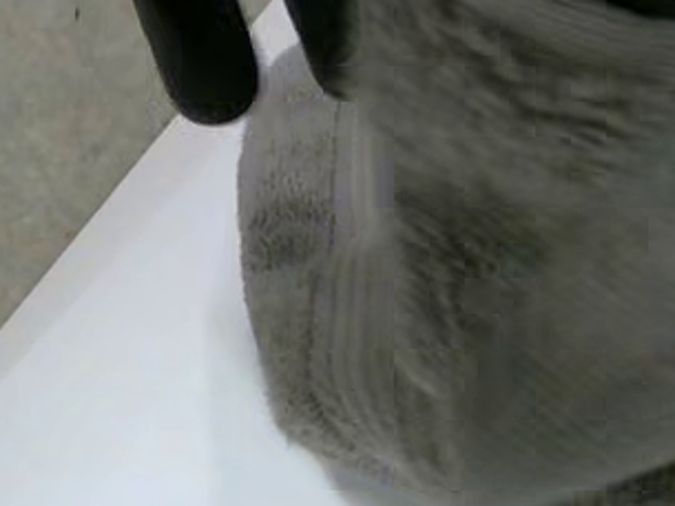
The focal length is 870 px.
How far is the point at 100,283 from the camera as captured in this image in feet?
1.563

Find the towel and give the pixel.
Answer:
[607, 283]

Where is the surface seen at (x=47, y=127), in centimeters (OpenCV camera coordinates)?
(-20.5, -8.9, 59.5)

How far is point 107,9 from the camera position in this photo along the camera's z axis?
58.7cm

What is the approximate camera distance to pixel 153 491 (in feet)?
0.884

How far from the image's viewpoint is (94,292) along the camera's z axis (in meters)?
0.474

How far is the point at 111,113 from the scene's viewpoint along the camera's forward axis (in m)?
0.608

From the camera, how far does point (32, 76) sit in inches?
22.91

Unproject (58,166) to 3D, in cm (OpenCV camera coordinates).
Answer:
(-20.0, -6.2, 60.5)

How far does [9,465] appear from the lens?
39.6 centimetres

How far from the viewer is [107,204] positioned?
602 millimetres
